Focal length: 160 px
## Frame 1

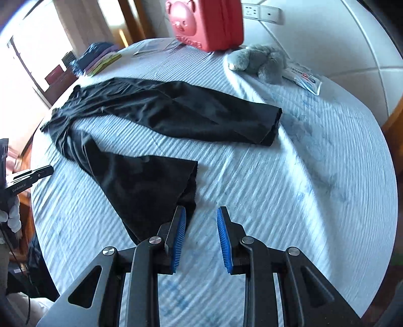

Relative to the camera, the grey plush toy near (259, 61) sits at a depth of 27.2 centimeters.
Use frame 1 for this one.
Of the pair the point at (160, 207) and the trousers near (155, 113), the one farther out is the trousers near (155, 113).
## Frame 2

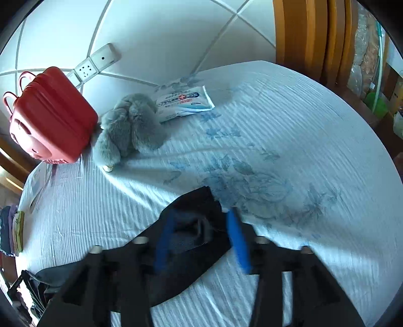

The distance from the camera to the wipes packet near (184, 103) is 26.3 centimeters.
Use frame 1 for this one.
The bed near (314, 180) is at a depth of 18.2 centimeters.
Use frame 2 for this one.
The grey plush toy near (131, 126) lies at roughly 23.3 centimeters from the camera.
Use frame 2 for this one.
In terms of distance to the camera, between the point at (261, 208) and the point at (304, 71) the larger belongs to the point at (304, 71).
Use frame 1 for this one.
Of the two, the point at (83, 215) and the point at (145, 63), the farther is the point at (145, 63).
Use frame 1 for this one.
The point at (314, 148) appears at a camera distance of 20.4 centimeters.
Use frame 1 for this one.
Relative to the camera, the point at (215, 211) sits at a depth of 18.9 centimeters.
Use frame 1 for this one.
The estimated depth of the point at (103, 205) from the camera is 21.5 centimeters.
